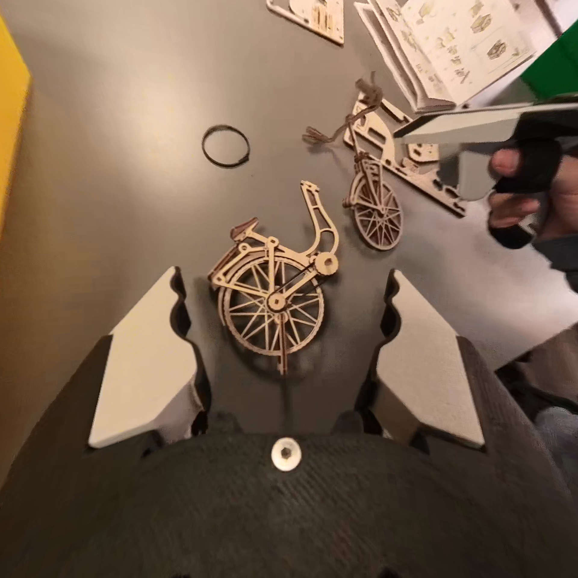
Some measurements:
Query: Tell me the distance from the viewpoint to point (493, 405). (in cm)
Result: Its depth is about 6.4 cm.
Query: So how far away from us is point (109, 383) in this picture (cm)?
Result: That's 6.8 cm.
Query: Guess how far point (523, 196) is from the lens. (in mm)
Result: About 199 mm.
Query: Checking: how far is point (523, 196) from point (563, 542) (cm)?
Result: About 24.4 cm.
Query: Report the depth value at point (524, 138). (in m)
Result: Roughly 0.158 m.
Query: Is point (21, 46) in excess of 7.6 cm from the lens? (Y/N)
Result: Y
